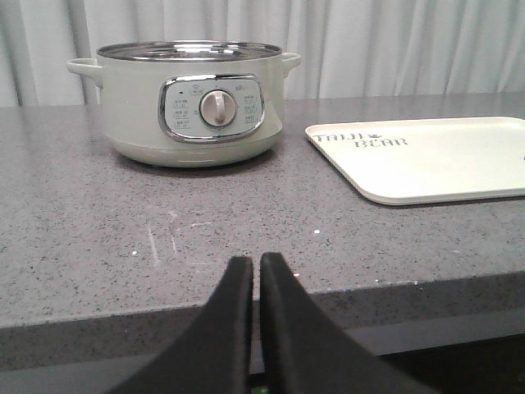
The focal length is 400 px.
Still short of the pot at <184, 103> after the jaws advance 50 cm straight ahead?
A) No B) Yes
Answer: A)
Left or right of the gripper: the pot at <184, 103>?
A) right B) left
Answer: B)
